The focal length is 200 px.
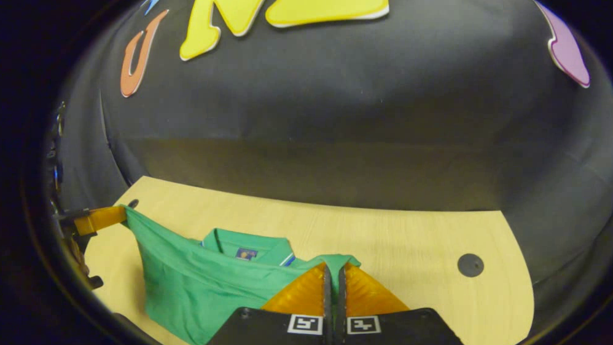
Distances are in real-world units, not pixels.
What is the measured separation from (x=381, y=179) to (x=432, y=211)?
15.7 centimetres

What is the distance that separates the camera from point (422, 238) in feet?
0.924

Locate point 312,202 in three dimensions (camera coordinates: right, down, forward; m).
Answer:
(0.012, 0.068, 0.387)

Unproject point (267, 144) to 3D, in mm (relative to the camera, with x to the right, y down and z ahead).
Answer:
(-60, -48, 291)

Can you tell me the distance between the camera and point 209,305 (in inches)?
7.54

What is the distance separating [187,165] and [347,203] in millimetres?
375

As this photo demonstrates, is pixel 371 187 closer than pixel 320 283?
No

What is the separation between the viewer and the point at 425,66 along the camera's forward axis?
0.151 meters

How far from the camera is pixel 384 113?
0.207 metres

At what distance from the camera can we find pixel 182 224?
1.190ft

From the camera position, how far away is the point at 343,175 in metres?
0.305

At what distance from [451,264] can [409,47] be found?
35.5 centimetres

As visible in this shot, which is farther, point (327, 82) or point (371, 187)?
point (371, 187)

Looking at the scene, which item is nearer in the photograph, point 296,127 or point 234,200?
point 296,127

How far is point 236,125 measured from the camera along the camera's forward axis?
0.926 ft

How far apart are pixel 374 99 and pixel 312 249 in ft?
0.874

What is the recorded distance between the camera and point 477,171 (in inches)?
8.71
